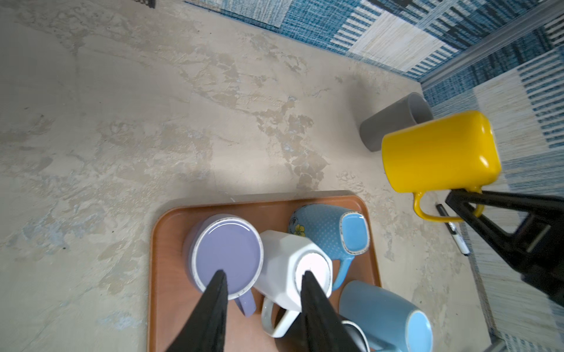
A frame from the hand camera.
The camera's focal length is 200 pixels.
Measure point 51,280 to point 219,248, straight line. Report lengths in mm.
Roughly 182 millimetres in a straight line.

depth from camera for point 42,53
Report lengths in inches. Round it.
Its depth is about 10 inches.

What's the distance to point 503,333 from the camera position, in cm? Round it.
Its depth is about 53 centimetres.

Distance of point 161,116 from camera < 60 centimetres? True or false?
True

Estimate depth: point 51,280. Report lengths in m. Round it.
Maybe 0.21 metres.

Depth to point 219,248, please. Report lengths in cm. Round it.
Estimated at 20 centimetres.

